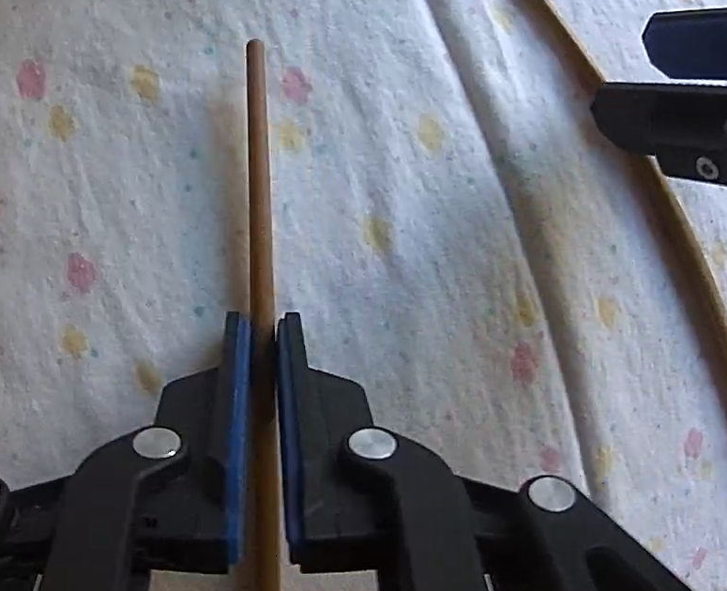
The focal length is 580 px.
How far does the surface at [181, 413] lie from the point of view of this shot? Round it. 9 centimeters
Compute the norm of the vector from the surface at [316, 90] to the surface at [218, 310]. Round it. 6 centimeters
I'd like the distance from the camera to the surface at [406, 369]. Round it. 14 centimeters
Please tell me the depth of the surface at [425, 148] as seen from the camera. Round it. 14 centimeters
How far does the surface at [316, 90] lie from the point of view of this shot? Round it. 13 centimeters
Estimate depth: the surface at [546, 204]. Round it. 15 centimeters
Depth of the surface at [386, 37] from the viewer? Round it. 13 centimeters
